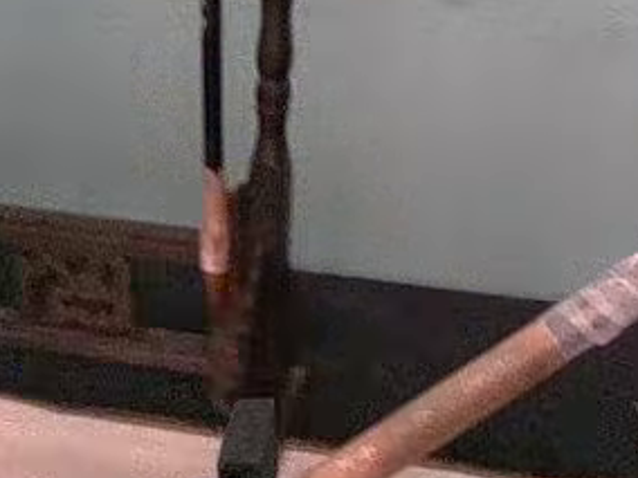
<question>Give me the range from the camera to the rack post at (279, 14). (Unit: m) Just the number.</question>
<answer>0.288</answer>
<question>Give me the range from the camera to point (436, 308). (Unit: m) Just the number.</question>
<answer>0.492</answer>
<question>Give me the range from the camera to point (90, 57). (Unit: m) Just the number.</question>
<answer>0.509</answer>
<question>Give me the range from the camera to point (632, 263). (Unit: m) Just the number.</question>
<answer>0.223</answer>
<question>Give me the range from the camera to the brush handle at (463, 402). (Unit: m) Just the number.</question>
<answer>0.230</answer>
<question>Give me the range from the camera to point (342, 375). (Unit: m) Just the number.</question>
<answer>0.436</answer>
